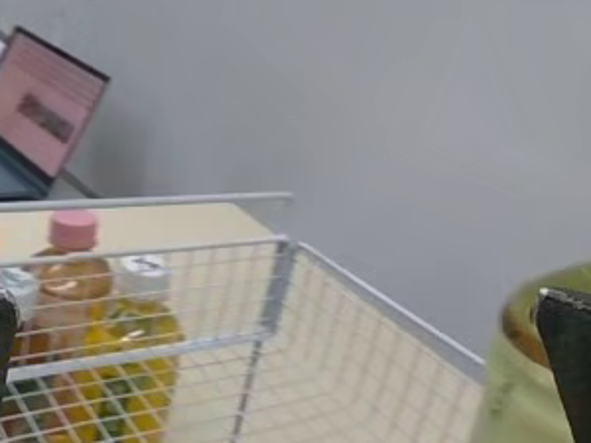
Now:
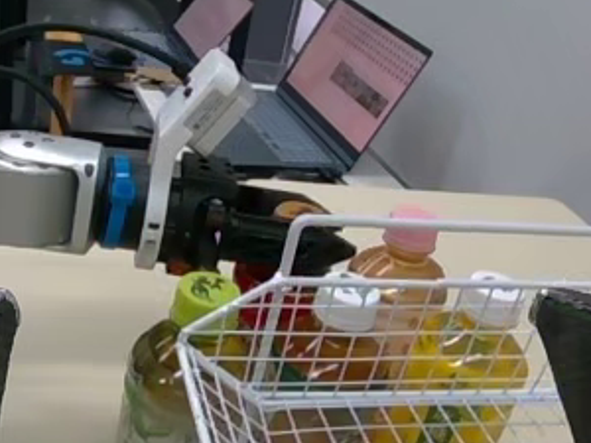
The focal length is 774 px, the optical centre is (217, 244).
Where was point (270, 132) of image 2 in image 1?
out of view
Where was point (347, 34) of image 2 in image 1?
[29, 66]
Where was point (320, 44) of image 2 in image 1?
[4, 77]
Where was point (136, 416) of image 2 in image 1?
out of view
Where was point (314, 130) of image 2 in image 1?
[7, 161]
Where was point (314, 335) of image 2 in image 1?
out of view
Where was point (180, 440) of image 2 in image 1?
out of view
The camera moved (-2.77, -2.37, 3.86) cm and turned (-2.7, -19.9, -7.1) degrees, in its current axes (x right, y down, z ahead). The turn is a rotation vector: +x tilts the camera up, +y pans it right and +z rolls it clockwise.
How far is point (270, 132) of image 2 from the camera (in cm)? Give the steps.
Same point in image 1: out of view, so can't triangulate
Depth by eye ~ 113.7 cm
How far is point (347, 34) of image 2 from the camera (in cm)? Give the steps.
Same point in image 1: (29, 66)
Lens distortion: small
With the camera's turn undone = (29, 66) rotated by (2.7, 19.9, 7.1) degrees = (326, 25)
Shift in x = 326 - 347 = -21 px
Pixels from centre = 326 - 217 = 109 px
Depth = (focal length * move right - pixels from centre * move ahead) / shift = (774 * (-2.77) - 109 * 3.86) / (-21) = (-2143.98 - 420.74) / (-21) = -2564.72 / (-21) = 122.1 cm
